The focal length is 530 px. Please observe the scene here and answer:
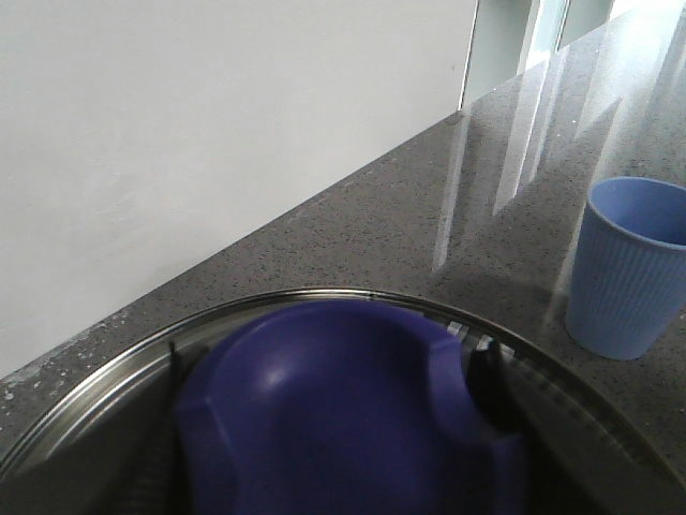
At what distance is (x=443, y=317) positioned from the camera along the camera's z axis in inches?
7.28

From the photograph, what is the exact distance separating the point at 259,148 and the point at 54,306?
0.188m

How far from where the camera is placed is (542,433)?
0.080m

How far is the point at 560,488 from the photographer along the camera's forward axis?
73 mm

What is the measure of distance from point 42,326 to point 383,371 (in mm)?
303

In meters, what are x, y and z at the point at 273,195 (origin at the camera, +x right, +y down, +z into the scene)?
(-0.063, -0.036, 0.477)

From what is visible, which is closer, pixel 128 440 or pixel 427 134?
pixel 128 440

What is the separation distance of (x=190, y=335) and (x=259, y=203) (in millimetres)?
285

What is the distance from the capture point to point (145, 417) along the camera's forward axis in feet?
0.265

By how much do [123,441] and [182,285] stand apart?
0.350 meters

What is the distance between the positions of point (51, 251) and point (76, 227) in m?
0.019

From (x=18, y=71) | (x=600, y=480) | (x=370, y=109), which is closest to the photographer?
(x=600, y=480)

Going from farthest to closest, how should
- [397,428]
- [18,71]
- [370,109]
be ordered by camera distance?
[370,109], [18,71], [397,428]

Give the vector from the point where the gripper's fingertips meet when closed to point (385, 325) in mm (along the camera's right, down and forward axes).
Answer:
(9, -14, -3)

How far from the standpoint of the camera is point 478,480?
8.9 centimetres

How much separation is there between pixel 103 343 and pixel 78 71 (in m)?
0.178

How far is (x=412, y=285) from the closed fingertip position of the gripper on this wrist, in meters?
0.319

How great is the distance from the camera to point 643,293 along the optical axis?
0.322 metres

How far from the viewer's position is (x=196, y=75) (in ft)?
1.142

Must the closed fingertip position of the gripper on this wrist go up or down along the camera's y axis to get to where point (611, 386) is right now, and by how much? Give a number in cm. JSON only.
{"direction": "down", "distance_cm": 6.7}

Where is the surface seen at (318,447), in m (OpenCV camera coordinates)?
(-0.005, 0.039, 0.098)

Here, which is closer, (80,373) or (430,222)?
(80,373)

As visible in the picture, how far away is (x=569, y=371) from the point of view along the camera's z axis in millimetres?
172

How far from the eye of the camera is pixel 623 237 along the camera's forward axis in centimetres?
30.9

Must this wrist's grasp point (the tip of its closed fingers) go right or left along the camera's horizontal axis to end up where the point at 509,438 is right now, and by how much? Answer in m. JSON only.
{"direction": "right", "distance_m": 0.029}

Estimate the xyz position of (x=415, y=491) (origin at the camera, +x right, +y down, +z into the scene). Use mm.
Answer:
(12, 44, 92)
